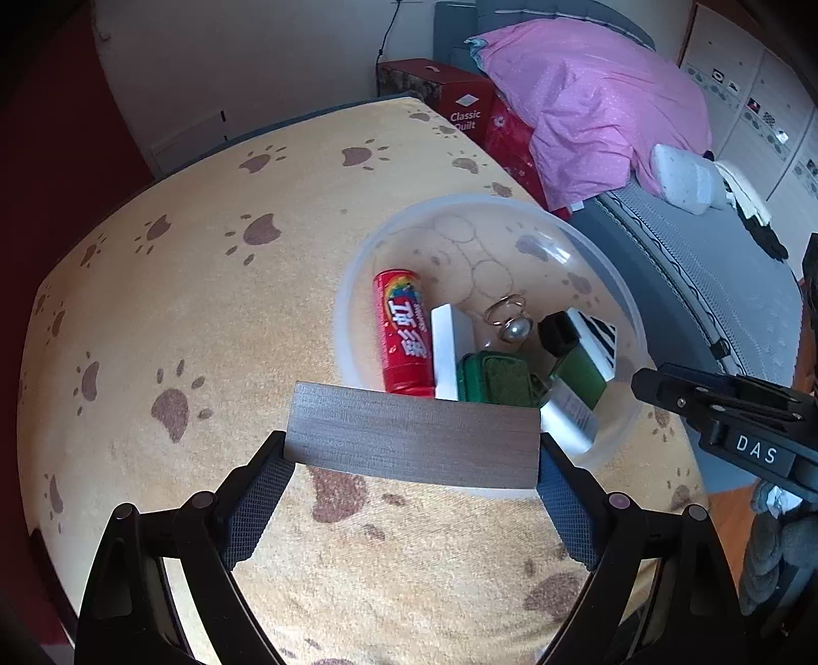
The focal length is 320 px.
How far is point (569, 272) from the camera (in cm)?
25.3
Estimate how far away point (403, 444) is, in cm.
10.2
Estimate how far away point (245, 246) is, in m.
0.26
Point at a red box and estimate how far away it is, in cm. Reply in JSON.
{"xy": [461, 95], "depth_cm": 94.1}
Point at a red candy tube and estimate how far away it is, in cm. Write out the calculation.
Pixel: (404, 335)
Edges: (378, 336), (430, 331)
Apparent size = sqrt((430 - 378)^2 + (336 - 331)^2) = 52 px
True size: about 3.2 cm
Depth = focal length * true size / apparent size = 320 * 3.2 / 52 = 19.7 cm
